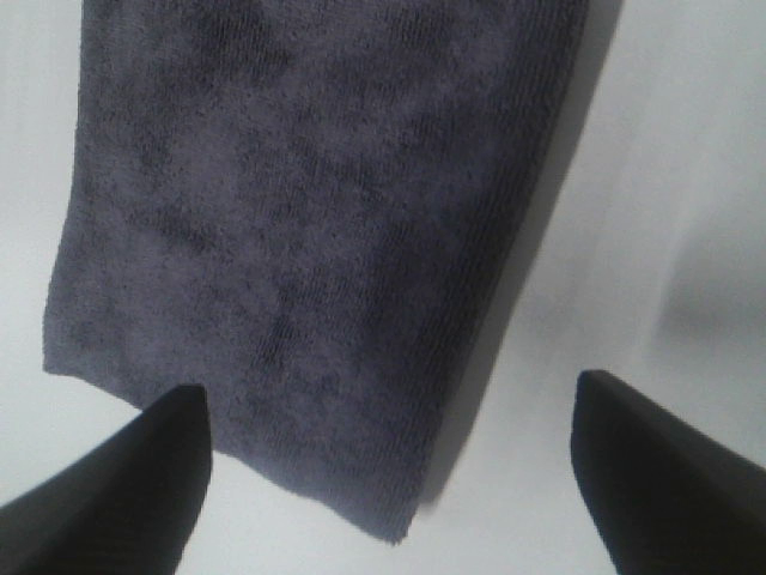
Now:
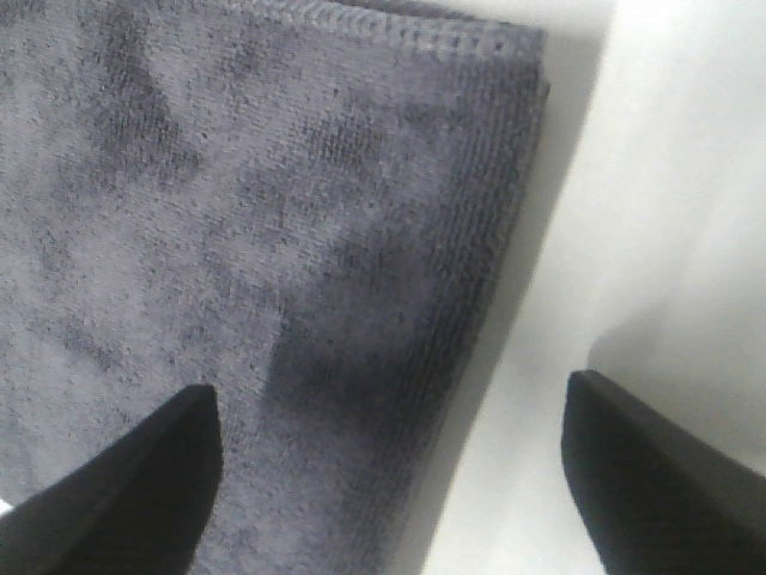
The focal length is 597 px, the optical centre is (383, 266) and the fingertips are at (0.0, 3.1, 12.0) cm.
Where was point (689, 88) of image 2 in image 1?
out of view
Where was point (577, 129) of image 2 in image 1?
[616, 10]
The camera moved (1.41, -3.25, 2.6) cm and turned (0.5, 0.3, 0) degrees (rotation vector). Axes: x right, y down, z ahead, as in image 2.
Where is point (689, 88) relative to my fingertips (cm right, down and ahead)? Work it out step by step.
In image 1: out of view, so can't triangulate
Depth ≈ 13.2 cm
Right of the camera = (x - centre x) × depth / focal length = (689 - 383) × 13.2 / 597 = 6.8 cm
Down from the camera = (y - centre y) × depth / focal length = (88 - 266) × 13.2 / 597 = -3.9 cm
Offset = (right, down, depth) - fingertips = (6.8, -3.9, 13.2) - (0.0, 3.1, 12.0) = (6.8, -7.0, 1.2) cm
Would closing now pinch that exact spot? no
